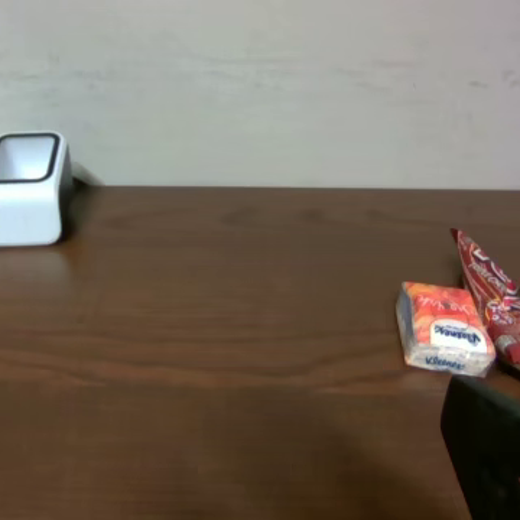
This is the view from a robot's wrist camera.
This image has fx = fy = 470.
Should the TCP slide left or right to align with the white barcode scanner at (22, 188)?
left
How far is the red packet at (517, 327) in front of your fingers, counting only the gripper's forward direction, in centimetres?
about 21.7 cm
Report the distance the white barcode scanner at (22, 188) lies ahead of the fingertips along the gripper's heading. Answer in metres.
about 0.379 m
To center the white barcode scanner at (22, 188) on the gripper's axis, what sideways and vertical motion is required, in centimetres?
17.3 cm left; 5.9 cm down
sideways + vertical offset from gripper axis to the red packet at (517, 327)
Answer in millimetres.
235 mm right; 115 mm down
